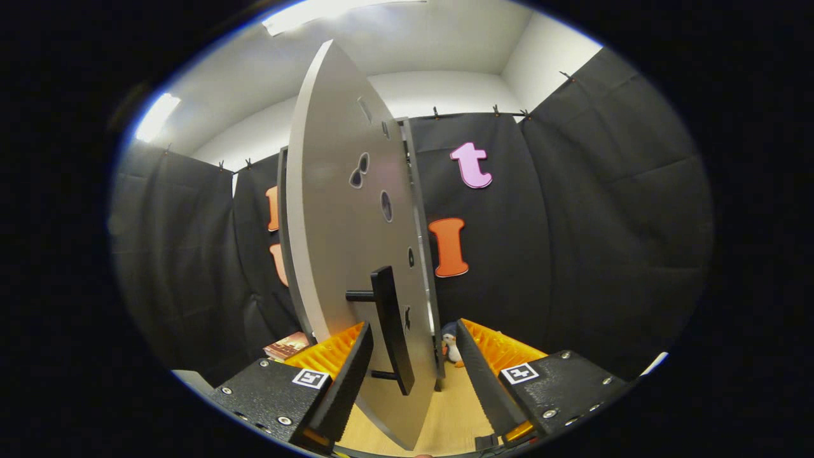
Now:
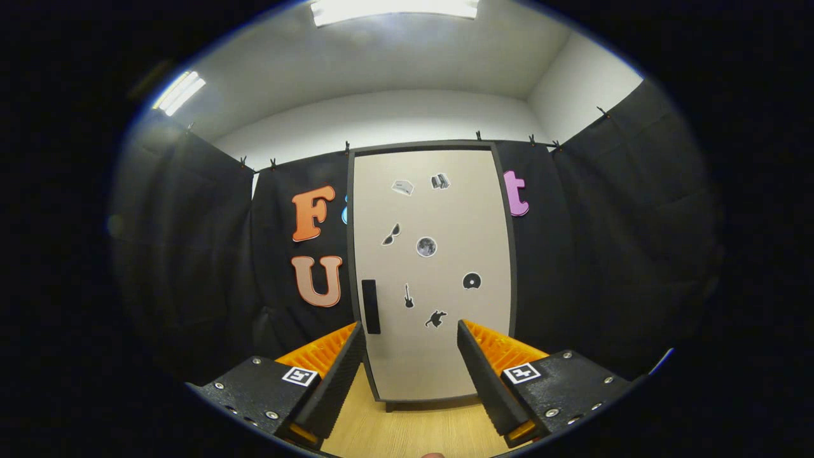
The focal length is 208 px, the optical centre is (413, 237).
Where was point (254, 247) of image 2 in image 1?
[238, 242]
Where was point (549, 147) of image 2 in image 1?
[517, 117]
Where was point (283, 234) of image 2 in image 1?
[261, 226]
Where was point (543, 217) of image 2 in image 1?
[509, 189]
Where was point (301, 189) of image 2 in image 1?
[273, 183]
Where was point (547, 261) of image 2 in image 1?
[518, 236]
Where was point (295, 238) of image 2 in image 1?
[270, 228]
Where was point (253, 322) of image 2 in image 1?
[242, 308]
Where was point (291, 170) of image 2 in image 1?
[264, 167]
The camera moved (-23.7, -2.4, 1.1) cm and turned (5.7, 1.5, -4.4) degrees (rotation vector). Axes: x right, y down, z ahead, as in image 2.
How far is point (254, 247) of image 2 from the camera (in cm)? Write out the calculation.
In image 1: (238, 242)
Lens distortion: too large to triangulate
Depth ≈ 92.4 cm
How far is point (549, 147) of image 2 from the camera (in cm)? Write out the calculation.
In image 1: (517, 117)
Lens distortion: too large to triangulate
Depth ≈ 113.6 cm
